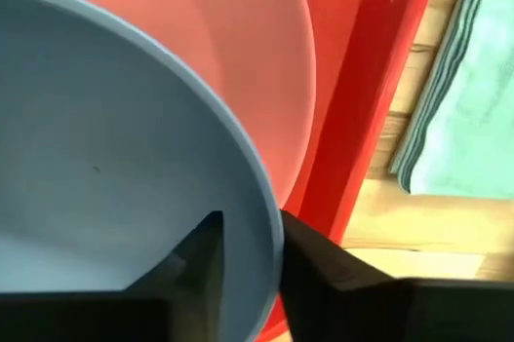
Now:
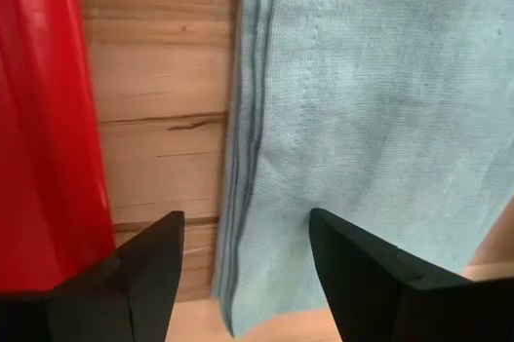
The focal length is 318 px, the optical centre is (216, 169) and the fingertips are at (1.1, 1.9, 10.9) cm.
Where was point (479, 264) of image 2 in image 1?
out of view
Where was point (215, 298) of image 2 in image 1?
[392, 175]
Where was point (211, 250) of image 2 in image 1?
[397, 139]
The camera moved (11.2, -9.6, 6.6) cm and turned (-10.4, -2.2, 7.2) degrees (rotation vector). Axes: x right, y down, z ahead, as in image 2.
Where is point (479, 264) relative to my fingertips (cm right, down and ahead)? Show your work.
Match in image 1: out of view, so can't triangulate
Depth by eye ≈ 14.9 cm
Right of the camera ≈ 12.5 cm
Down from the camera ≈ 4.5 cm
Offset = (right, down, depth) − fingertips = (12.5, 4.5, 14.9) − (1.1, 1.9, 10.9) = (11.4, 2.6, 4.0) cm
Would the fingertips close on that exact spot? no
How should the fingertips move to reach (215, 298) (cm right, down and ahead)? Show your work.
Match in image 1: (392, 175)
Lens distortion: small
With the camera's turn undone = (392, 175) rotated by (10.4, 2.2, -7.2) degrees = (408, 92)
Shift in y = 92 − 298 = -206 px
Pixels from centre = 92 − 169 = -77 px
Depth = (focal length × move down − pixels from centre × move ahead) ÷ shift = (318 × (-9.6) − (-77) × 6.6) ÷ (-206) = (-3052.8 − (-508.2)) ÷ (-206) = -2544.6 ÷ (-206) = 12.4 cm
Right of the camera = (x − centre x) × depth ÷ focal length = (215 − 216) × 12.4 ÷ 318 = 0.0 cm
Down from the camera = (y − centre y) × depth ÷ focal length = (298 − 169) × 12.4 ÷ 318 = 5.0 cm
Offset = (right, down, depth) − fingertips = (0.0, 5.0, 12.4) − (1.1, 1.9, 10.9) = (-1.1, 3.1, 1.5) cm
Would the fingertips close on that exact spot? no
